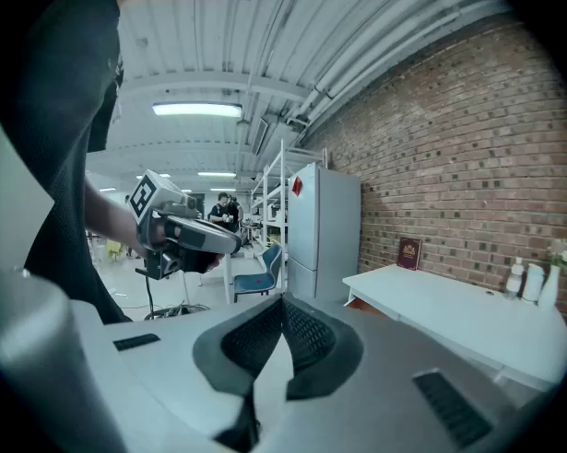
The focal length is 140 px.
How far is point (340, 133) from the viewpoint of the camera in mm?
1433

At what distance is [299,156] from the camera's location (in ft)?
5.10

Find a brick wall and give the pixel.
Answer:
[450,153]

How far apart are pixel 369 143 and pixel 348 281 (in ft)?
4.16

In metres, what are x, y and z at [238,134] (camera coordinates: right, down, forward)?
(-0.889, -1.795, 2.364)

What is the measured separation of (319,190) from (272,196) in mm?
985

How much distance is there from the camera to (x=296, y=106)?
153.1cm

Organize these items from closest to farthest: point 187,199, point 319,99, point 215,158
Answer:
point 187,199 < point 319,99 < point 215,158

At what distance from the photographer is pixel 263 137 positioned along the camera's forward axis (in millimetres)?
2191

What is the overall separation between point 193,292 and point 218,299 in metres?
0.44

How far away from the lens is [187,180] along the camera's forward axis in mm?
3690

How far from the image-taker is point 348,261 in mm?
1198

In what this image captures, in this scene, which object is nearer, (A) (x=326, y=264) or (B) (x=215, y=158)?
(A) (x=326, y=264)

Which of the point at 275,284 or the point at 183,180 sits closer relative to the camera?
the point at 275,284

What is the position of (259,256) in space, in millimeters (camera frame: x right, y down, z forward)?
(-506, 634, 2885)

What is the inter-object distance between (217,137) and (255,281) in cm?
274.6

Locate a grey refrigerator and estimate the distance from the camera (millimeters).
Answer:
[326,230], 1070 millimeters

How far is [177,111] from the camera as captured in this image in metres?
1.21

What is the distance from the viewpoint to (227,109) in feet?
4.48
